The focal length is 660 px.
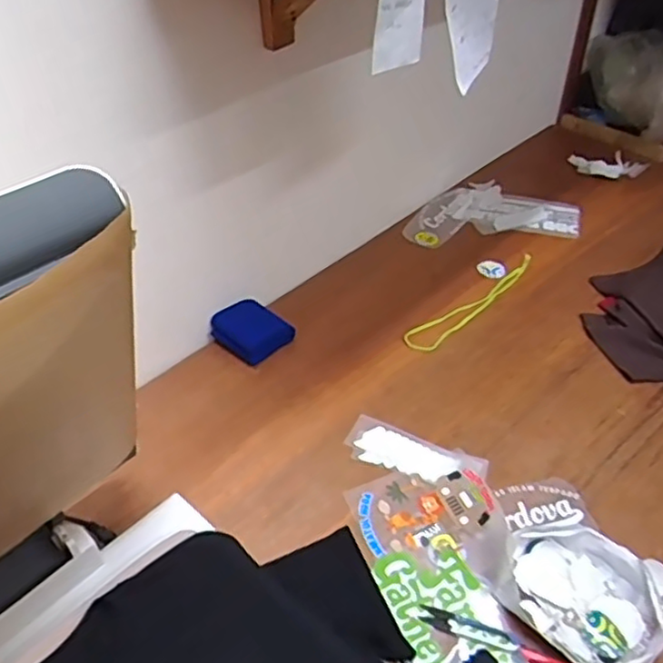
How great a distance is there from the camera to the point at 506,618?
0.807 meters

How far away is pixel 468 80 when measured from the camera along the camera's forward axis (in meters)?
0.782

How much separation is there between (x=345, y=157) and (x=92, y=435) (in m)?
0.849

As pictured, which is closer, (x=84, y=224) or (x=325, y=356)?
(x=84, y=224)

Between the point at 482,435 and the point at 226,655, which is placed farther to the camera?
the point at 482,435

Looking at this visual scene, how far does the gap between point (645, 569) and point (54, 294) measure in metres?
0.777

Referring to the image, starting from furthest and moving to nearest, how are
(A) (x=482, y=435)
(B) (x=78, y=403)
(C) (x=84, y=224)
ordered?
(A) (x=482, y=435)
(B) (x=78, y=403)
(C) (x=84, y=224)

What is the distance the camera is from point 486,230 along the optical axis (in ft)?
4.784

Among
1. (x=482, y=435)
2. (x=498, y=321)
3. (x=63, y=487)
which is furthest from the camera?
(x=498, y=321)

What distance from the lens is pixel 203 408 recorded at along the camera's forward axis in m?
1.050

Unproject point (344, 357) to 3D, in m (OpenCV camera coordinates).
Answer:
(0.023, 0.045, 1.147)

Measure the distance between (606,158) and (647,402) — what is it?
79.3cm

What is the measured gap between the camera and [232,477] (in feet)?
3.170

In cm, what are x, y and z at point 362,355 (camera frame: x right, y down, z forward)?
(5.5, 4.2, 115.3)

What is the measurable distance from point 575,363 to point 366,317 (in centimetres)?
38.6

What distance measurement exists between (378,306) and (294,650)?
736mm

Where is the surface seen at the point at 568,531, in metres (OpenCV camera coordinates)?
(0.313, 0.265, 0.869)

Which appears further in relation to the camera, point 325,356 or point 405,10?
point 325,356

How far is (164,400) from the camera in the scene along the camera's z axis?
1.055 metres

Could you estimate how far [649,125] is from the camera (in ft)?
5.475

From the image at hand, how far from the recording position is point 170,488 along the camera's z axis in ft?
3.157

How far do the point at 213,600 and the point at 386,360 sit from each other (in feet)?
1.845

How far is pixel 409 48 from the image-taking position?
70.8 cm
